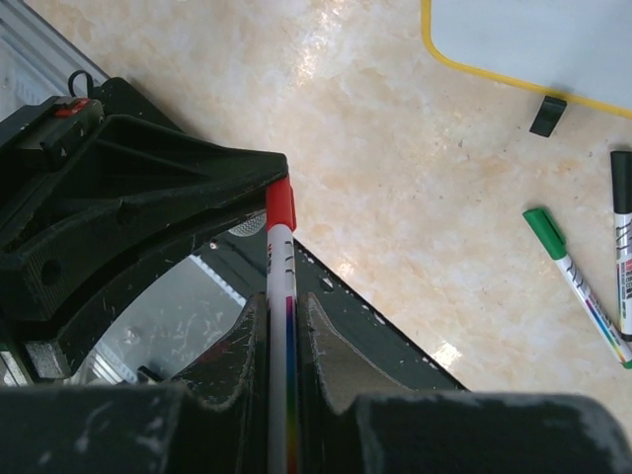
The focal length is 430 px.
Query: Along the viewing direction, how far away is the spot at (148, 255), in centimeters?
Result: Close to 15.5 centimeters.
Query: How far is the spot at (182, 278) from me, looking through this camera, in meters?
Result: I'd estimate 0.557 meters.
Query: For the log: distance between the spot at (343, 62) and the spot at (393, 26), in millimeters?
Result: My estimate is 48 millimeters.
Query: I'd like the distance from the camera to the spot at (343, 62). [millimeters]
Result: The depth is 344 millimeters.
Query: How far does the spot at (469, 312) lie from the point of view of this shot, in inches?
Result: Close to 14.9 inches.
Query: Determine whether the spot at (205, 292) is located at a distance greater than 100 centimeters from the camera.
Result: no
